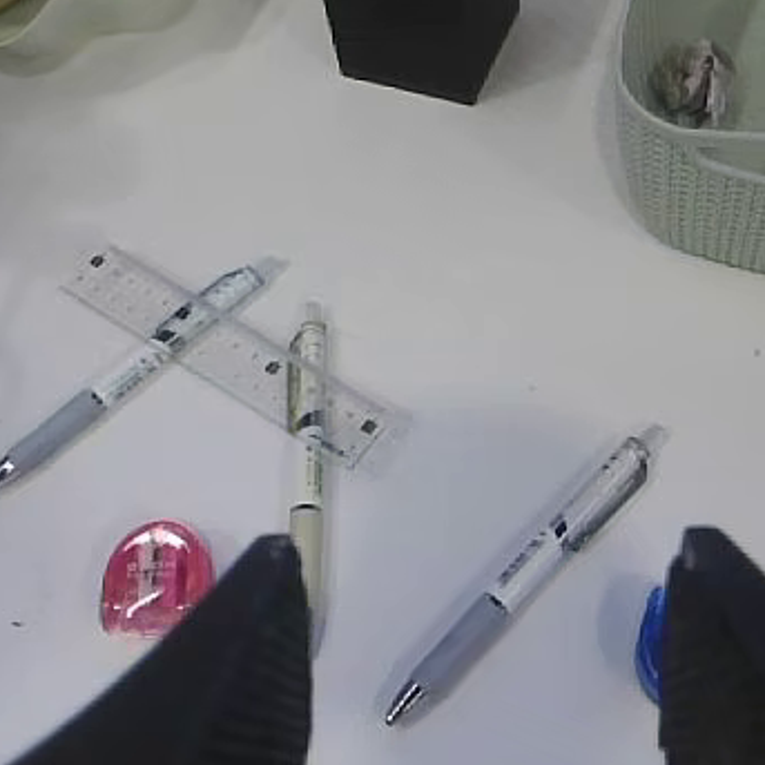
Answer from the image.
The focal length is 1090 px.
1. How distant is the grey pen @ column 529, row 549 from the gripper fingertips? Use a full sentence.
From the fingertips, the distance to the grey pen @ column 529, row 549 comes to 29 cm.
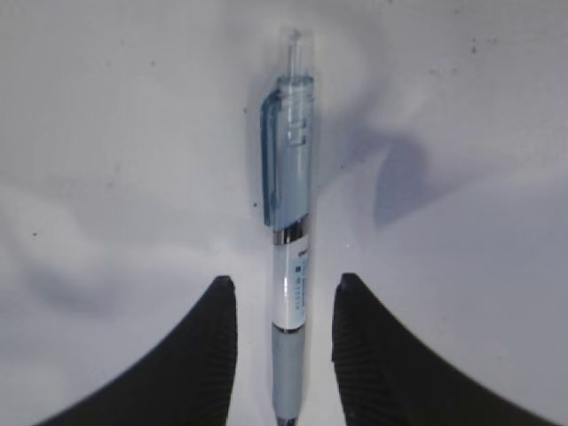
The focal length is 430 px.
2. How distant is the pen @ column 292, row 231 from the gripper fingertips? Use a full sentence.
From the fingertips, the distance to the pen @ column 292, row 231 comes to 2 cm.
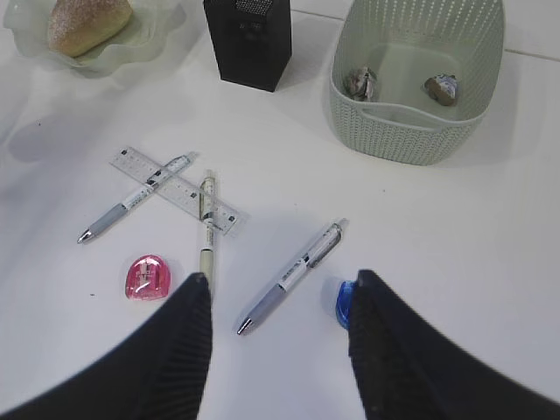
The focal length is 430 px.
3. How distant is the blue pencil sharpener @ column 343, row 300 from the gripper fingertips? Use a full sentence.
From the fingertips, the distance to the blue pencil sharpener @ column 343, row 300 comes to 27 cm.
